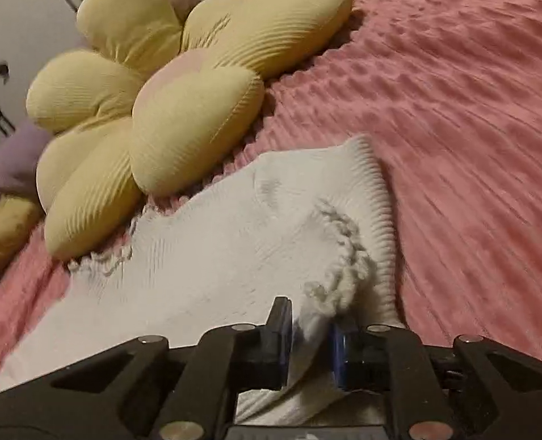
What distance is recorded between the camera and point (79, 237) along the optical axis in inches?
16.42

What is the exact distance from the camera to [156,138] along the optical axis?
382 mm

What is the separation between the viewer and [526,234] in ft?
0.468

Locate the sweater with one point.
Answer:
(216, 257)

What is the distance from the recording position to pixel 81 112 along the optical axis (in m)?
0.580

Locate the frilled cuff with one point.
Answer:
(341,257)

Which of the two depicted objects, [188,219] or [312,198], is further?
[188,219]

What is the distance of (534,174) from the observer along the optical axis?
0.515ft

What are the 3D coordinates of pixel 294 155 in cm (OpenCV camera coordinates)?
(1.5, -4.2, 26.9)

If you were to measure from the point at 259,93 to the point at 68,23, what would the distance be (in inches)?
77.59

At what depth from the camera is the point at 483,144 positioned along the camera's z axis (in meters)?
0.186

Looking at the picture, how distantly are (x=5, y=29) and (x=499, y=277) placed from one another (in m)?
2.439

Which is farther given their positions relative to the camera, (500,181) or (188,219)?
(188,219)

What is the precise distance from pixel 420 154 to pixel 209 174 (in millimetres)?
206

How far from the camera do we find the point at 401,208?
19.9 centimetres

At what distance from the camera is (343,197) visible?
0.209 m

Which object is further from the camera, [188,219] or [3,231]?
[3,231]

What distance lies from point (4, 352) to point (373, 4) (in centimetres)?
61.0

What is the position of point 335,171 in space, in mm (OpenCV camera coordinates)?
(35, -26, 225)
